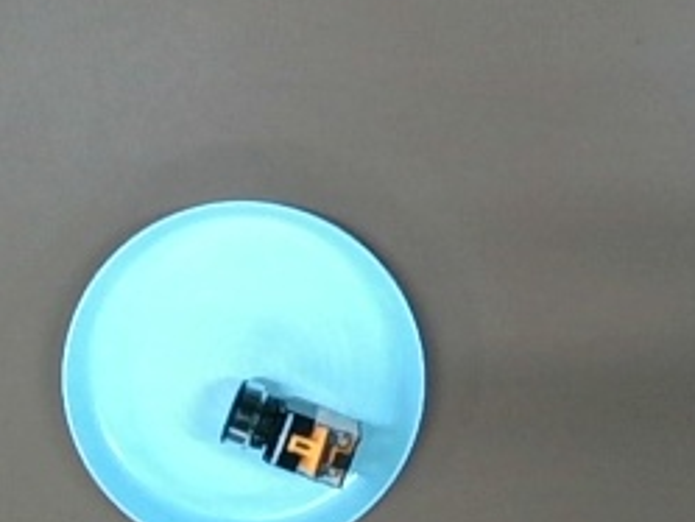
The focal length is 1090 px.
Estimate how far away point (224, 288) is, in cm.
56.7
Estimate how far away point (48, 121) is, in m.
0.562
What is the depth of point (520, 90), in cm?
56.3
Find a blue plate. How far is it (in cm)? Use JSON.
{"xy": [235, 291], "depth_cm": 56.8}
